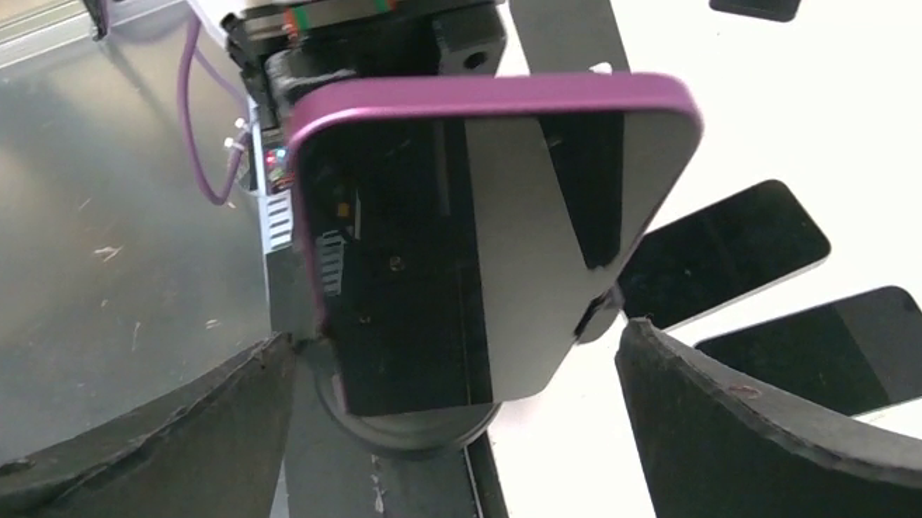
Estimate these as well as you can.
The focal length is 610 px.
- the purple phone at pixel column 482, row 184 depth from viewpoint: 0.106 metres
- sideways move to the black phone at pixel column 750, row 240: 0.201 metres to the right
- forward distance from the fingertips along the gripper's axis to the black phone at pixel column 750, row 240: 0.199 metres
- sideways alignment to the purple phone at pixel column 482, row 184: 0.005 metres to the right
